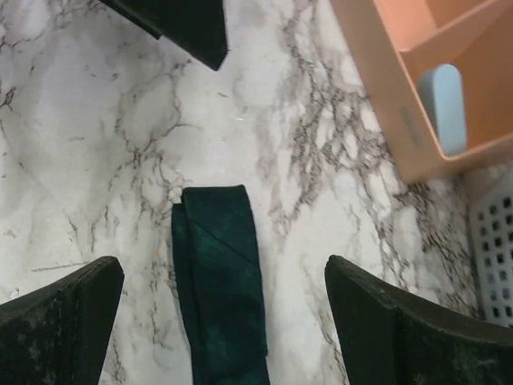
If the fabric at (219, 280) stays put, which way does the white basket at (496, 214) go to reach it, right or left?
left
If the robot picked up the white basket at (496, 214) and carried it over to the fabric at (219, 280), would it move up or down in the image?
down
